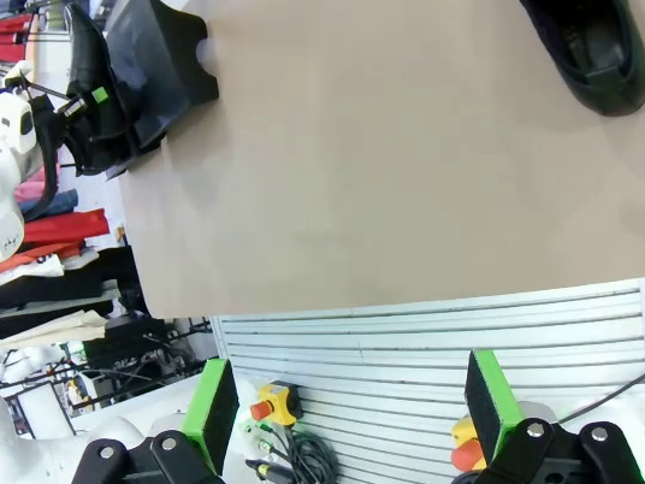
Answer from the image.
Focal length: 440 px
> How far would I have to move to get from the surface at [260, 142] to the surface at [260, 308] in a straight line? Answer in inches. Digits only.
10.5
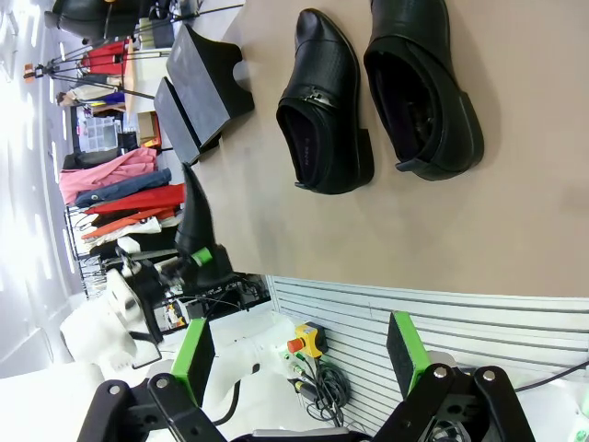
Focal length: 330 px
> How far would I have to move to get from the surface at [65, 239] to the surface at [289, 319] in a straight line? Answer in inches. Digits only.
238.7
